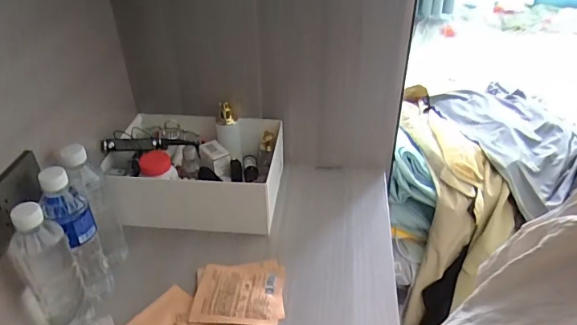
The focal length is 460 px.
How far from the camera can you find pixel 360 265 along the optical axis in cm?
76.4

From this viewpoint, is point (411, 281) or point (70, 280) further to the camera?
point (411, 281)

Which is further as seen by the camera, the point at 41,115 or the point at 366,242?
the point at 366,242

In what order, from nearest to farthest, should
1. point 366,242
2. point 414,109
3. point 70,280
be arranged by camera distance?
point 70,280 < point 366,242 < point 414,109

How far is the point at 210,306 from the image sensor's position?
66.1 centimetres

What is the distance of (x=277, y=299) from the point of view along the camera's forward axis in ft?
2.207

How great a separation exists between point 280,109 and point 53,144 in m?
0.460

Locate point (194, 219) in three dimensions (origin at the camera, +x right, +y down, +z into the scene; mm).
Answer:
(-159, 96, 775)

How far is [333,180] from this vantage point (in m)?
0.929

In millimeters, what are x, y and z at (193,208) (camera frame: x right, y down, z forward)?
(-157, 76, 754)

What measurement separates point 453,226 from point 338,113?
1.174ft

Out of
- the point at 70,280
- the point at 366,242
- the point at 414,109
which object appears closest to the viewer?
the point at 70,280

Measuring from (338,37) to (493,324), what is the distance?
2.339ft

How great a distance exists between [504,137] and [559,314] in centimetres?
97.8

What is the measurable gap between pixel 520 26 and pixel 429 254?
61.32 inches

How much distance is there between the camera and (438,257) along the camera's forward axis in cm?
103.3

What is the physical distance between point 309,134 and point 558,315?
2.469 feet

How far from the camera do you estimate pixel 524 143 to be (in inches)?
45.28

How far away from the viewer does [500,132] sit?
1137 millimetres

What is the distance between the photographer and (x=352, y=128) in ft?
3.210

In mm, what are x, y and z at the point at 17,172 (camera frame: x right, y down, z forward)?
(-339, 13, 571)

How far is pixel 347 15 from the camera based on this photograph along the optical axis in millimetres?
856
